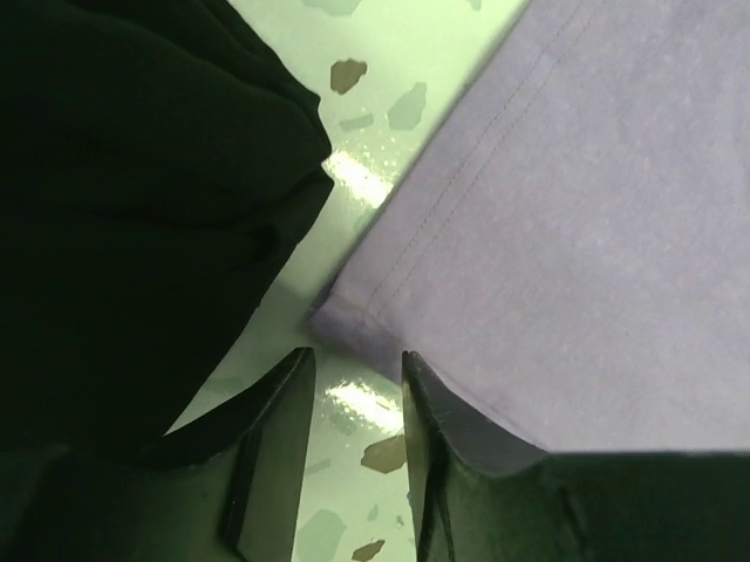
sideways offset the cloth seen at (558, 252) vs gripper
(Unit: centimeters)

Roughly 7.3cm to the right.

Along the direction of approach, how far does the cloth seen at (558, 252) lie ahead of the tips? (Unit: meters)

Approx. 0.040m.

